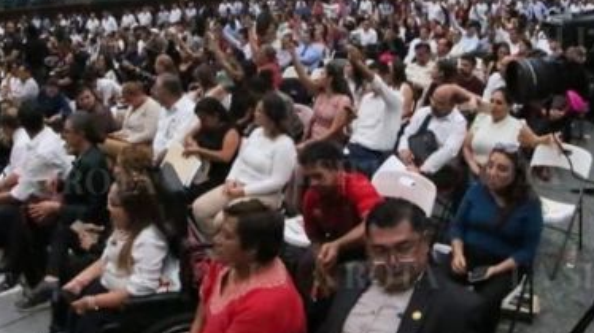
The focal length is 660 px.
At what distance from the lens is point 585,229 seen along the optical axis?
495 centimetres

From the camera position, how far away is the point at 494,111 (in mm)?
4463

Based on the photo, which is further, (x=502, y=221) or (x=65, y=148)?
(x=65, y=148)

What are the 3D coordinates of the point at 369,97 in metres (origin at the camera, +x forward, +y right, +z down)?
(4.99, 0.55, -0.52)

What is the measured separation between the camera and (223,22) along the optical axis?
53.8 ft

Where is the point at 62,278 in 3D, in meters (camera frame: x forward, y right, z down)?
(4.05, -1.41, 0.68)

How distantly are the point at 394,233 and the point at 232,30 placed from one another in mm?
9845

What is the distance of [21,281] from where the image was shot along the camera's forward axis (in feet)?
15.5

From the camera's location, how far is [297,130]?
17.0 feet

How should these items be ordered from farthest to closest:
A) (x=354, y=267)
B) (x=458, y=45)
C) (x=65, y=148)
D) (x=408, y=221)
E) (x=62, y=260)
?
(x=458, y=45), (x=65, y=148), (x=62, y=260), (x=354, y=267), (x=408, y=221)

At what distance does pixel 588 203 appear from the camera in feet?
17.8

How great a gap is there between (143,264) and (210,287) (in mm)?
487

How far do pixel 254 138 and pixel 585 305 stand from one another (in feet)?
7.18

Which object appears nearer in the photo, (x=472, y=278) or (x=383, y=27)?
(x=472, y=278)

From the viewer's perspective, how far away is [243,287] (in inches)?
99.7

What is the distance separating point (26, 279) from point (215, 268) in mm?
2528

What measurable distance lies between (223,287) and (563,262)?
270 cm

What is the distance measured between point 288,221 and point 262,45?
4788 millimetres

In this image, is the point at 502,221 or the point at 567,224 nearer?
the point at 502,221

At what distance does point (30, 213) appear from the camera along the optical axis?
4458 millimetres

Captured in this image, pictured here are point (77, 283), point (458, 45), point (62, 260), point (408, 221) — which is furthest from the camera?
point (458, 45)

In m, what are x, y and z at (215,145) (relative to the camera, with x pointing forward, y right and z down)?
(4.60, -0.56, -0.15)

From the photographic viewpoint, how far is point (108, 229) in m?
4.35
